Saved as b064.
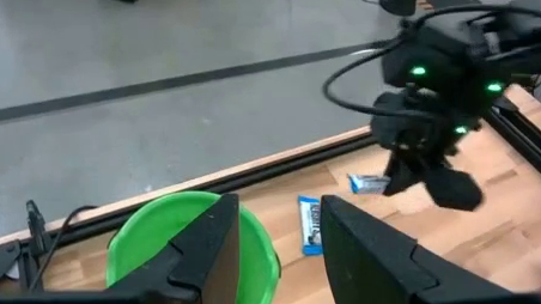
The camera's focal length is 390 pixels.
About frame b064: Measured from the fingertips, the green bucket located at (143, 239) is 13.5 inches away.
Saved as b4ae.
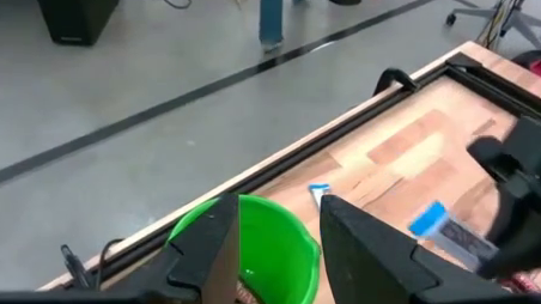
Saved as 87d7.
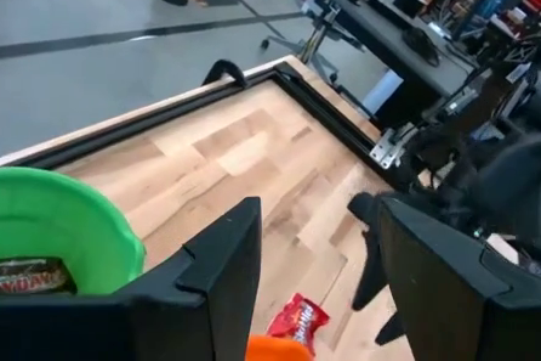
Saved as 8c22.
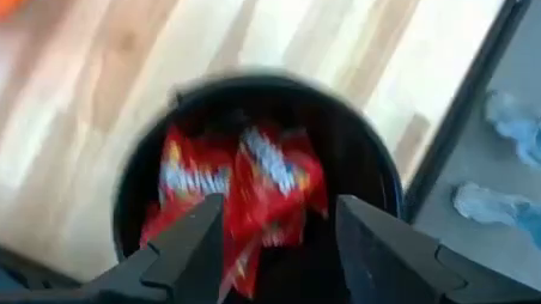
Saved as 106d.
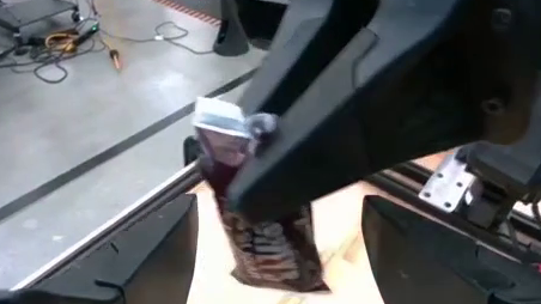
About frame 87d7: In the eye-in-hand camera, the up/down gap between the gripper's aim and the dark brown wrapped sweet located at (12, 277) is 6.5 inches down.
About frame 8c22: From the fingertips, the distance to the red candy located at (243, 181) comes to 5.1 inches.
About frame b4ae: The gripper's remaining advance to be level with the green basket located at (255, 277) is 13.0 inches.
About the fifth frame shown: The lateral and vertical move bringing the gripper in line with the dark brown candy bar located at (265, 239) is 0.2 inches to the left and 0.1 inches down.
